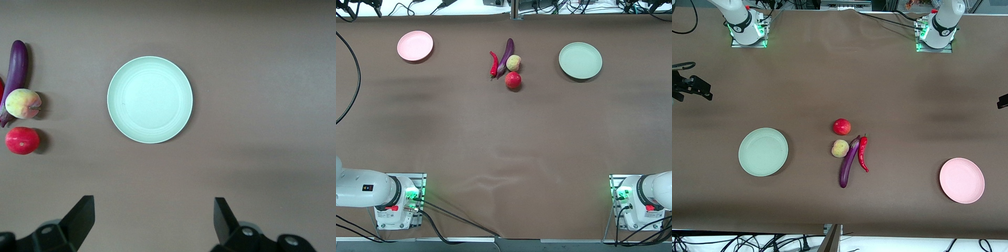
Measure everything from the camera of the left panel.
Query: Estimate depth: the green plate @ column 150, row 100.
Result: 54.6 cm.
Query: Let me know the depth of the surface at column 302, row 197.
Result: 54.0 cm.
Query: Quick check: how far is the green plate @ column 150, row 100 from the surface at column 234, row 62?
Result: 23.8 cm.
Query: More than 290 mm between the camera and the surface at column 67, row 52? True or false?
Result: True.
